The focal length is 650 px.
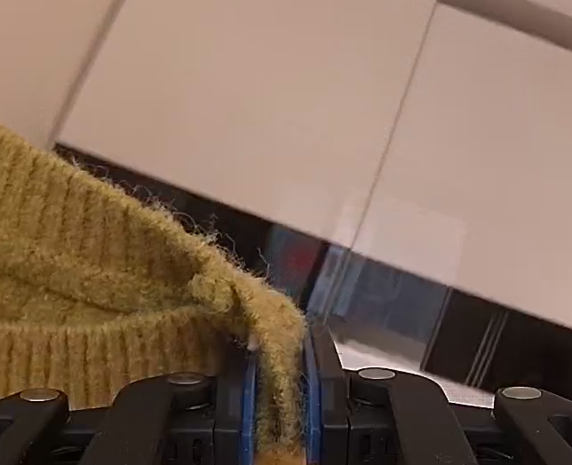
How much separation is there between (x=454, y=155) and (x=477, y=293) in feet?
1.538

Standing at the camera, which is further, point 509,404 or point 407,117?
point 407,117

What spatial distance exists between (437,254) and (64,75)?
1412 mm

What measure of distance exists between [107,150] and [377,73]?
975mm

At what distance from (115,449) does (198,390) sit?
0.076 feet

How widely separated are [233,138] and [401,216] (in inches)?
24.52

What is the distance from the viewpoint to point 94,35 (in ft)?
7.498

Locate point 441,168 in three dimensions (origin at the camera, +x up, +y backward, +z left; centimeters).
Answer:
(21.3, -219.0, -52.3)

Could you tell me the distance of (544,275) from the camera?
6.949 feet

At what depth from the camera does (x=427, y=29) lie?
227.6 centimetres

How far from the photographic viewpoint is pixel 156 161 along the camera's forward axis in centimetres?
223.9

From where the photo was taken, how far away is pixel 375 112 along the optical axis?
223.2cm

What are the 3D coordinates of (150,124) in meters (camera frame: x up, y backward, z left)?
(0.372, -2.260, 0.470)

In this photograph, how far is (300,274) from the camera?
2165mm

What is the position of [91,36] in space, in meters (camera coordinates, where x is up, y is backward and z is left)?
(0.706, -2.274, 0.705)

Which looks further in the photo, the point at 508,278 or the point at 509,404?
the point at 508,278

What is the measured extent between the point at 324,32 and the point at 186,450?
2324 millimetres

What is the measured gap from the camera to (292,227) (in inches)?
86.01

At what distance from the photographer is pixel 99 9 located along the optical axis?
223.6cm

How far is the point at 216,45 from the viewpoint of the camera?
7.530ft
